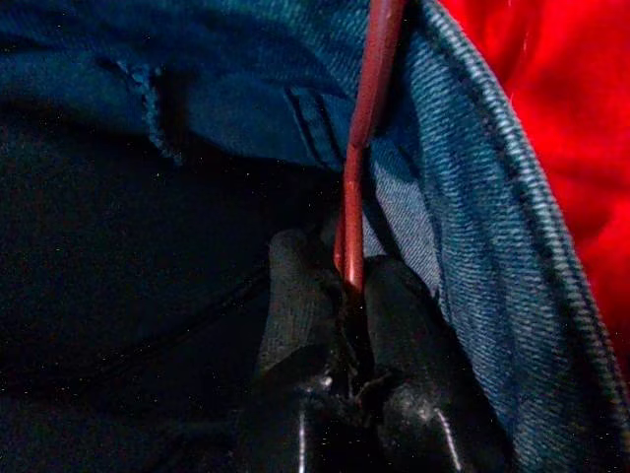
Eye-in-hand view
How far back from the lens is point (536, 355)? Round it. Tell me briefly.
Depth: 0.06 m.

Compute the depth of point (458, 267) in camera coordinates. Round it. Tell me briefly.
Maybe 0.07 m.

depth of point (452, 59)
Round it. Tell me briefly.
Maybe 0.06 m.

